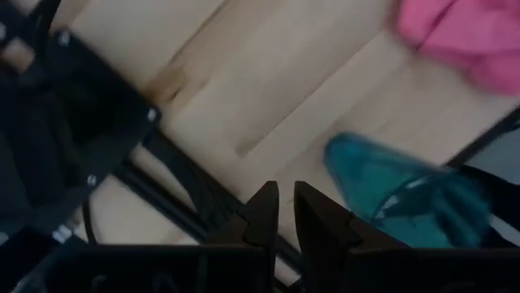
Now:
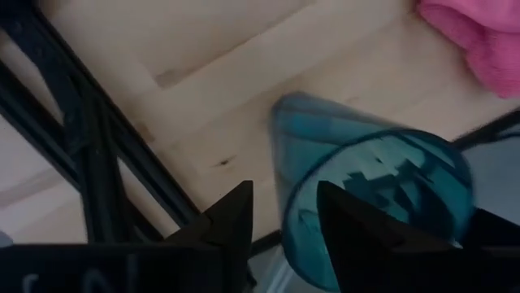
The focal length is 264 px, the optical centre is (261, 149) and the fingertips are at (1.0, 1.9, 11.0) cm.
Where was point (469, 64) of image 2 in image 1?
[471, 80]
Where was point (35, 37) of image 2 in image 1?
[164, 148]
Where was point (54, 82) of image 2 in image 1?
[180, 175]
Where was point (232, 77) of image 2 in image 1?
[291, 134]
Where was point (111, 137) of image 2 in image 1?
[222, 204]
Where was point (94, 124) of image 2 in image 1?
[211, 198]
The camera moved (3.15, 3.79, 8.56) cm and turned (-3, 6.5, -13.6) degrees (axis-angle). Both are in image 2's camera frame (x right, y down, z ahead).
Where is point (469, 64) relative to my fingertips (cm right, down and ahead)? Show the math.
In image 1: (471, 80)
Lens distortion: small
Without the rotation = (471, 80) rotated by (3, -6.5, 13.6) degrees = (439, 116)
Disparity in y = 116 - 64 = 52 px
Pixels from centre = 116 - 149 = -33 px
Depth = (focal length * move down - pixels from centre * move ahead) / disparity = (264 * 3.79 - (-33) * 8.56) / 52 = (1000.56 - (-282.48)) / 52 = 1283.04 / 52 = 24.7 cm
Right of the camera: about 19.7 cm
Down from the camera: about -8.0 cm
Offset = (right, down, depth) - fingertips = (19.7, -8.0, 24.7) - (1.0, 1.9, 11.0) = (18.7, -9.9, 13.7) cm
Between the fingers? no
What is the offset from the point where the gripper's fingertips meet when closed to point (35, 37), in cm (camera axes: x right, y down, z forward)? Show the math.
In image 1: (164, 148)
Lens distortion: small
Without the rotation = (164, 148) rotated by (3, -6.5, 13.6) degrees = (133, 106)
Disparity in x = 133 - 35 = 98 px
Pixels from centre = 133 - 261 = -128 px
Depth = (focal length * move right - pixels from centre * move ahead) / disparity = (264 * 3.15 - (-128) * 8.56) / 98 = (831.6 - (-1095.68)) / 98 = 1927.28 / 98 = 19.7 cm
Right of the camera: about -17.1 cm
Down from the camera: about -8.5 cm
Offset = (right, down, depth) - fingertips = (-17.1, -8.5, 19.7) - (1.0, 1.9, 11.0) = (-18.1, -10.4, 8.7) cm
Between the fingers? no
